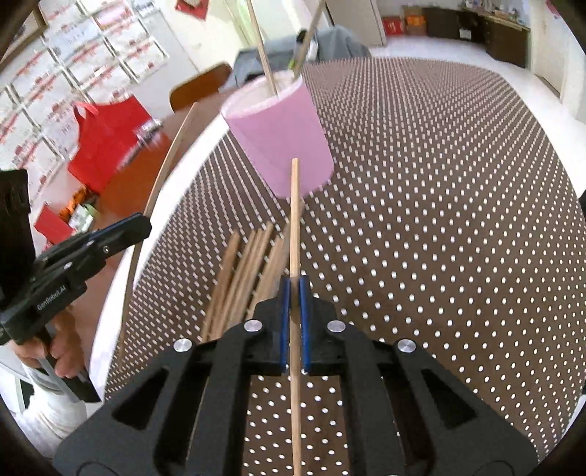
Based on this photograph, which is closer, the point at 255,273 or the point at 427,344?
the point at 427,344

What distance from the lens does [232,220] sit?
23.7 cm

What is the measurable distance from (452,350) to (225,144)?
387 mm

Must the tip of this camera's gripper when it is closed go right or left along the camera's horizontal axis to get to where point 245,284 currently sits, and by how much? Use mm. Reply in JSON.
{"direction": "left", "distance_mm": 40}

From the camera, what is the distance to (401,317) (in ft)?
0.422

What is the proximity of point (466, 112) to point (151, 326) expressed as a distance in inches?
18.36

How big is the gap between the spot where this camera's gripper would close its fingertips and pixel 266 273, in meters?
0.061

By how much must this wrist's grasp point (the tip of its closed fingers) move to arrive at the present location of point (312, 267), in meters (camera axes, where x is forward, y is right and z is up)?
(0.045, 0.015, 0.005)

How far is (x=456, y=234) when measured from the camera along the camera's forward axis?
141 mm

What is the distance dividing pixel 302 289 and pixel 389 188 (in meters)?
0.131

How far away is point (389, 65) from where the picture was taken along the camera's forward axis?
12.99 inches

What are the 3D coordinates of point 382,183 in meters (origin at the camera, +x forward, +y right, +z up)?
(0.193, 0.083, 0.039)

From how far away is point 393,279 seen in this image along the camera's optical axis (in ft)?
0.475

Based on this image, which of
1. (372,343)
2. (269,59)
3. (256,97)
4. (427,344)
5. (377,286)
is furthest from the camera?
(269,59)

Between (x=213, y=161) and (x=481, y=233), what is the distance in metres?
0.352

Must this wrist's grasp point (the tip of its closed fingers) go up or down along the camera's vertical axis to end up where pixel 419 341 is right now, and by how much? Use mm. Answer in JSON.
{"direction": "down", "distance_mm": 37}

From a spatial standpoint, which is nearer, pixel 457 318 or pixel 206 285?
pixel 457 318

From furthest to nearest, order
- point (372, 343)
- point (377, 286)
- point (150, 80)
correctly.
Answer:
point (150, 80) > point (377, 286) > point (372, 343)

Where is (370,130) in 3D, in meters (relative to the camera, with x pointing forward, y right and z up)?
(0.238, 0.092, 0.112)

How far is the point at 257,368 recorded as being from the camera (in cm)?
6.3

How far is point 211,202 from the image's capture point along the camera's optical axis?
0.269m

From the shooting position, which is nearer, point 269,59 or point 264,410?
point 264,410

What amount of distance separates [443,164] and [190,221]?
0.962 feet

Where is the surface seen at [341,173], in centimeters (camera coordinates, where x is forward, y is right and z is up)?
(21.7, 5.0, 5.3)

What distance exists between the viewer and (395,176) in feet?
0.627

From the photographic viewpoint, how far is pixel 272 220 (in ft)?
0.709

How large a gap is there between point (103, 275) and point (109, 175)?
580mm
